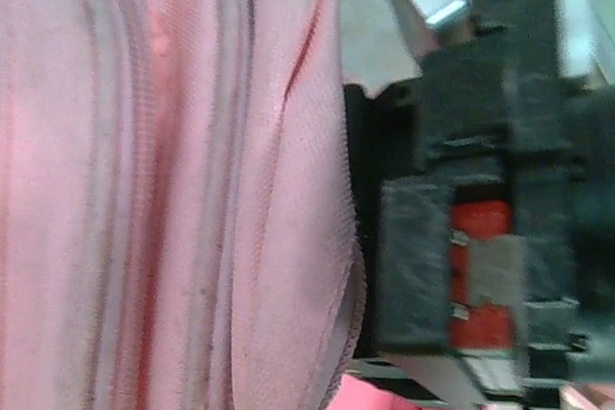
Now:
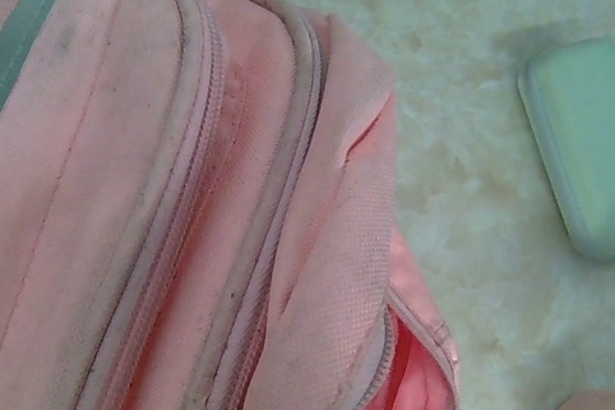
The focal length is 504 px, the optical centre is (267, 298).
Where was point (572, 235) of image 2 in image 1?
out of view
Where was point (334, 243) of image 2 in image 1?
moved
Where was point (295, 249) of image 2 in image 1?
moved
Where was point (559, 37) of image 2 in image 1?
out of view
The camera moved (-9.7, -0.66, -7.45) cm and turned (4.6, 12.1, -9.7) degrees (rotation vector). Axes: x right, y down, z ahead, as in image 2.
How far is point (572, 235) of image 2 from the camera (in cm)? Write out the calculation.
In image 1: out of view, so can't triangulate
Depth ≈ 41.1 cm
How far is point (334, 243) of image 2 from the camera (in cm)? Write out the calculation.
In image 1: it moved, so can't triangulate
Depth ≈ 8.4 cm
